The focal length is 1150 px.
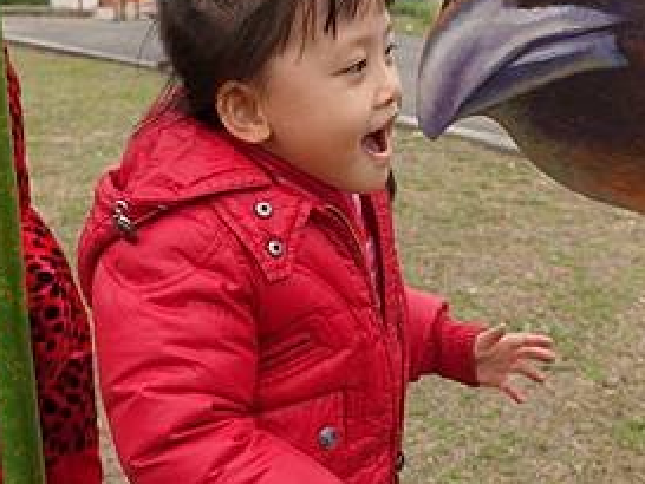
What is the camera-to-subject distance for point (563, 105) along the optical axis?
1427 millimetres

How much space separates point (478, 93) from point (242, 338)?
492 millimetres

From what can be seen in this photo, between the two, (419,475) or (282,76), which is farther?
(419,475)

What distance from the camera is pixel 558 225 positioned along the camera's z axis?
455cm

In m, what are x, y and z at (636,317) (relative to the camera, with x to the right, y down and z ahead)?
(0.99, 0.24, 3.56)

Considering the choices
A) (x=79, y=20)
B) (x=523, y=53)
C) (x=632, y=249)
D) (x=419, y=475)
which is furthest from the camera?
(x=79, y=20)

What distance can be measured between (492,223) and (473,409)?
66.5 inches

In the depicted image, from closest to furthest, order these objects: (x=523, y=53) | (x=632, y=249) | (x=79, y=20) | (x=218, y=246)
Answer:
(x=218, y=246) < (x=523, y=53) < (x=632, y=249) < (x=79, y=20)

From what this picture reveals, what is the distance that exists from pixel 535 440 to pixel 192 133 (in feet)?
6.02

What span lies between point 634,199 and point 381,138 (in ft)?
1.36

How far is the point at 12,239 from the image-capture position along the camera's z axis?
124 centimetres

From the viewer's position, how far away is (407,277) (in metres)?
3.97

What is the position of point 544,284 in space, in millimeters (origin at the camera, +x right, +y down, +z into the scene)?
(753, 144, 3865)

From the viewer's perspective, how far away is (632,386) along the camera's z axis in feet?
10.2

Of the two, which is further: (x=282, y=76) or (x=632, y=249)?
(x=632, y=249)

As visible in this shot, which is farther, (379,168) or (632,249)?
(632,249)

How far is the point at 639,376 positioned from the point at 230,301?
7.54 ft

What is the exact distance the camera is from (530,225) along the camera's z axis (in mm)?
4541

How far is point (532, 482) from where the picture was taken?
2.61 m

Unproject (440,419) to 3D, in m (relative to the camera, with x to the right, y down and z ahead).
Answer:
(0.30, 0.45, 2.92)

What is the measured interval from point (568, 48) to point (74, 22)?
16545 millimetres

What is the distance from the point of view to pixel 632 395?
3.05 meters

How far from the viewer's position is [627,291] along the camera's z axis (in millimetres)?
3790
